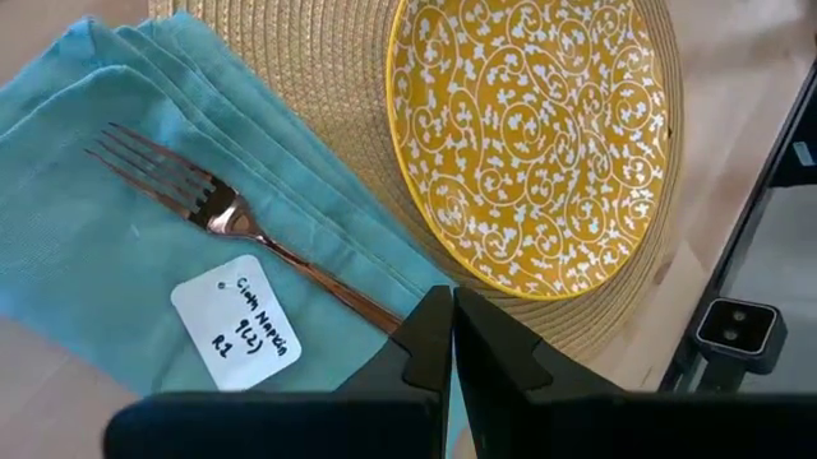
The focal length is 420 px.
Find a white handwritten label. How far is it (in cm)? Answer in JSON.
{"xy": [236, 323], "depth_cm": 17.3}
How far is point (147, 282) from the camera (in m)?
0.16
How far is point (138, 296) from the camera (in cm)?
15.7
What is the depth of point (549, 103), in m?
0.25
